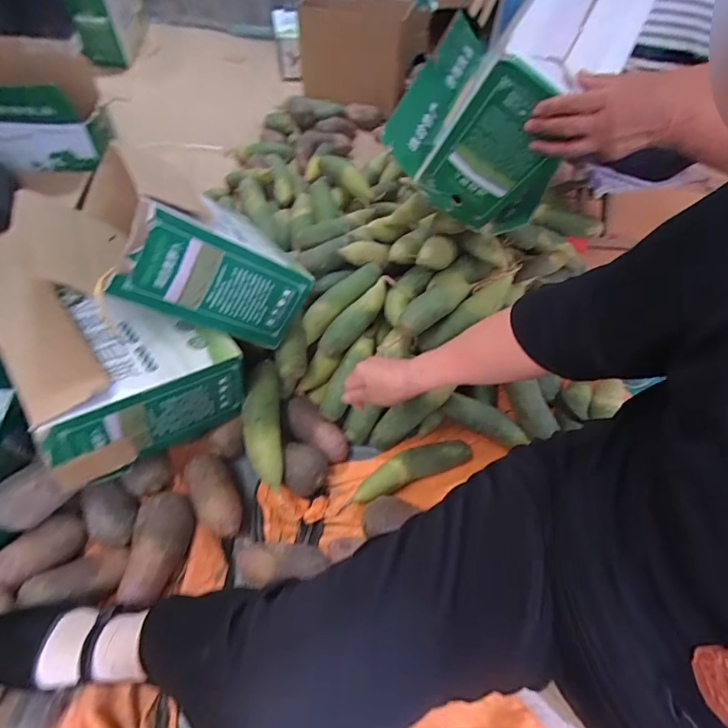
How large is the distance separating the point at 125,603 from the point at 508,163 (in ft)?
2.618

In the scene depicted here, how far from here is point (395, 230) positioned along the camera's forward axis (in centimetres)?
88.1

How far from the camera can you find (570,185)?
1.163 meters

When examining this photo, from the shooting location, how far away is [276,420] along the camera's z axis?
0.734 metres

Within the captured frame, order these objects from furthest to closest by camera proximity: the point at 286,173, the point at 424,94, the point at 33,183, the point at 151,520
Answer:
1. the point at 286,173
2. the point at 33,183
3. the point at 424,94
4. the point at 151,520

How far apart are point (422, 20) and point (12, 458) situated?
1616mm

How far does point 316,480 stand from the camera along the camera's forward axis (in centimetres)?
71.6

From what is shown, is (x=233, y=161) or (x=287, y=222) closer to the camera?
(x=287, y=222)

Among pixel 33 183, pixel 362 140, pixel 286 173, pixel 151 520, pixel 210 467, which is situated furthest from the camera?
pixel 362 140

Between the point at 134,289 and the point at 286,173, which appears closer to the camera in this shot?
the point at 134,289

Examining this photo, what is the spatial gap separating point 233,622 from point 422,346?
0.564 m

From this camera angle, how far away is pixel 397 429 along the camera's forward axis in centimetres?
75.6

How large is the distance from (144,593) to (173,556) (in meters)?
0.056

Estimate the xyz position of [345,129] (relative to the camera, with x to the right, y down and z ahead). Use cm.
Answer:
(-6.2, -77.9, 143.9)

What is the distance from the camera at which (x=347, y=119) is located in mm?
1413

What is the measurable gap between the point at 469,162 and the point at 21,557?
83.3 centimetres

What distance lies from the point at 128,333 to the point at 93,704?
1.586 feet

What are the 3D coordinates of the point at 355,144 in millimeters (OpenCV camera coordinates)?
(-28, -696, 1375)

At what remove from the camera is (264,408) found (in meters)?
0.721

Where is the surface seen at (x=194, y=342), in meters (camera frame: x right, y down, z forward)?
(-0.255, -0.033, 0.652)

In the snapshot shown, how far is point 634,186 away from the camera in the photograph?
1013mm

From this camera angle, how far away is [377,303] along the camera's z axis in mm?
805

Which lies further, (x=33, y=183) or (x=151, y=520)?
(x=33, y=183)
